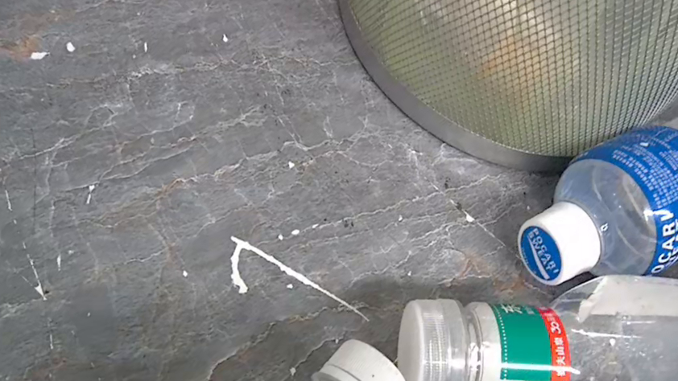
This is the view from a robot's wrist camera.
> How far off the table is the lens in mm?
226
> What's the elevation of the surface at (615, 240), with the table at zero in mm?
48
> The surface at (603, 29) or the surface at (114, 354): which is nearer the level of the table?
surface at (114, 354)
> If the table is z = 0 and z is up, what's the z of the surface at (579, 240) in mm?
46
